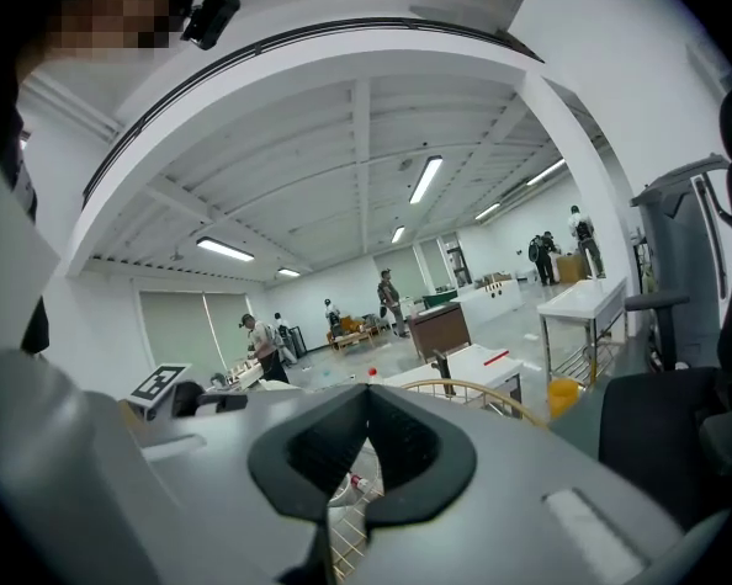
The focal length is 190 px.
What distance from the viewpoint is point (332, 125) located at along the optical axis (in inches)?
55.56

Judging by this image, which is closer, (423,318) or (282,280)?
(423,318)

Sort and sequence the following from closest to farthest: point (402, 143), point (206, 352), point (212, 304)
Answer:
point (402, 143) → point (206, 352) → point (212, 304)

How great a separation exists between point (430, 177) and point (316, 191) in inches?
64.19

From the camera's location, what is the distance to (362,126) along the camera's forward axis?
1376 mm

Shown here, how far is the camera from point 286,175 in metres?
1.896

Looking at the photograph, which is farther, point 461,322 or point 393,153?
point 461,322

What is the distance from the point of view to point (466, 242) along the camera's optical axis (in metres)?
4.668

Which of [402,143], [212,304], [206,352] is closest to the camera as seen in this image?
[402,143]

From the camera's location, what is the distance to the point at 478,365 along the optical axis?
2.590ft

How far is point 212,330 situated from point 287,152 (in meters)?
4.293

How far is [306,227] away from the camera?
338.2 cm

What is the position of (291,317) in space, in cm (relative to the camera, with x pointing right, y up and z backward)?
(-203.6, -67.0, -486.3)

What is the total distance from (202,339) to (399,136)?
17.143 ft

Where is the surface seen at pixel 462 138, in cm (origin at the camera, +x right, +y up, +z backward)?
(134.4, 216.5, -199.0)

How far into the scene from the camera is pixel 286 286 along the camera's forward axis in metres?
4.935

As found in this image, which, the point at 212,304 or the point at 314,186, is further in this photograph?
the point at 212,304

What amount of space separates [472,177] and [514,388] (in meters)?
4.087

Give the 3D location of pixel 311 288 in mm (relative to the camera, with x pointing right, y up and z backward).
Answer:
(-1481, 102, -4916)

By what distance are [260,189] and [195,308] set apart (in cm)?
337.2

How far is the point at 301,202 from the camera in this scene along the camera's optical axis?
2.547 metres

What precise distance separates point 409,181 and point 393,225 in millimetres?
1960

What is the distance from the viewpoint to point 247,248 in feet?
10.497
